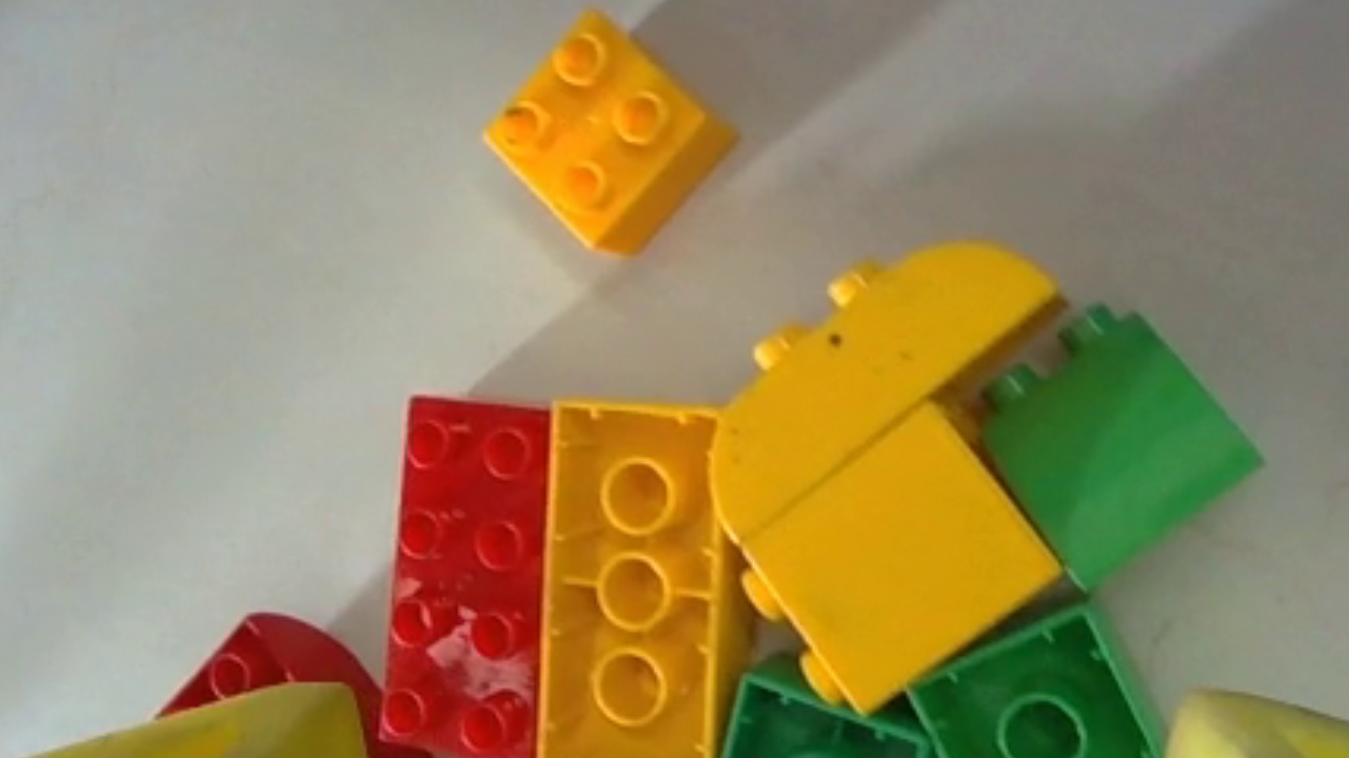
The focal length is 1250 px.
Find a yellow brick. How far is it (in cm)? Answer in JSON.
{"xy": [604, 137], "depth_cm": 21.8}
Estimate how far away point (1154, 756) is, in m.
0.18
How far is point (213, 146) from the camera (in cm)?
26.8
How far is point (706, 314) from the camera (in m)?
0.23
